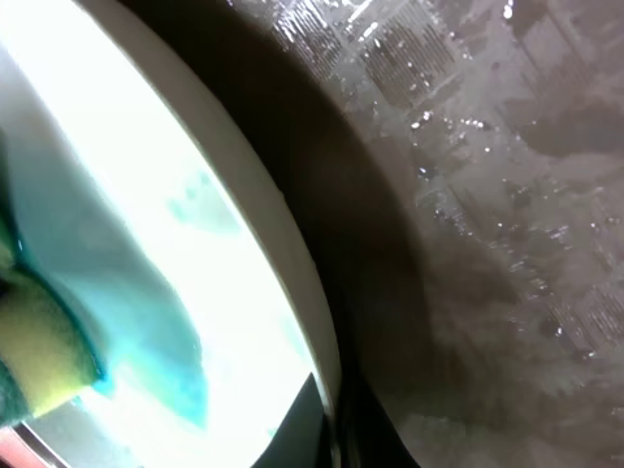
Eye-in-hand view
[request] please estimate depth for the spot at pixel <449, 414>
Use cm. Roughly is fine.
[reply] 9cm
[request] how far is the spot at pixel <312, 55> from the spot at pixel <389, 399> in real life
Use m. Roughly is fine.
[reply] 0.07m
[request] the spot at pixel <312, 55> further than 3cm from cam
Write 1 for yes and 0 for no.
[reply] 1
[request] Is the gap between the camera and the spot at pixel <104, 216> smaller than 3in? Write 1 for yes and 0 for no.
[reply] 0
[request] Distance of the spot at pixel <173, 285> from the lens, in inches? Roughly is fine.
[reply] 4in
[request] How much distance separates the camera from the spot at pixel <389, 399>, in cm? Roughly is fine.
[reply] 9cm
